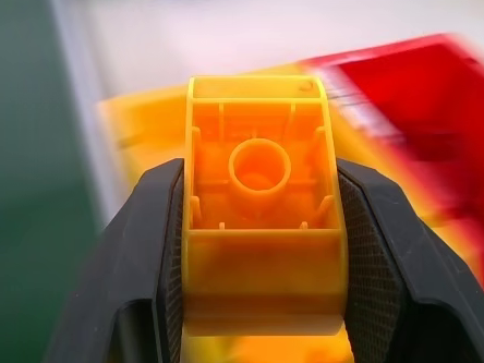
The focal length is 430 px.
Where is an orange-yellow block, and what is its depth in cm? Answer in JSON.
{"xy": [264, 264], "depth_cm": 7.4}
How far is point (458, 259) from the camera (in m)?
0.062
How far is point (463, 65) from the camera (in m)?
0.277
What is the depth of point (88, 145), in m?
0.204
